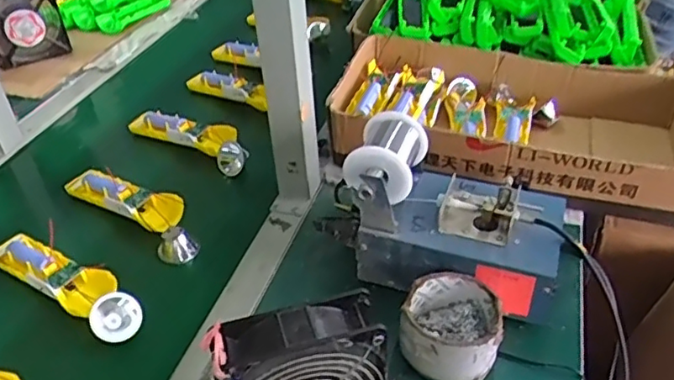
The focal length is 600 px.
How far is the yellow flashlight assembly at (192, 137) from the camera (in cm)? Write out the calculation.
Edge pixels: (136, 117), (244, 167)
True span ≈ 16.2 cm
Span in the image = sqrt((244 - 136)^2 + (167 - 117)^2) = 119 px
Distance = focal length * true span / span in the image = 600 * 16.2 / 119 = 81.7 cm
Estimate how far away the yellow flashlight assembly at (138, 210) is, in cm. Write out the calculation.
Edge pixels: (85, 170), (199, 253)
True span ≈ 16.5 cm
Span in the image = sqrt((199 - 85)^2 + (253 - 170)^2) = 141 px
Distance = focal length * true span / span in the image = 600 * 16.5 / 141 = 70.2 cm
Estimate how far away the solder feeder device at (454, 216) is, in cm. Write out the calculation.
Edge pixels: (342, 170), (563, 224)
True span ≈ 22.3 cm
Span in the image = sqrt((563 - 342)^2 + (224 - 170)^2) = 228 px
Distance = focal length * true span / span in the image = 600 * 22.3 / 228 = 58.7 cm
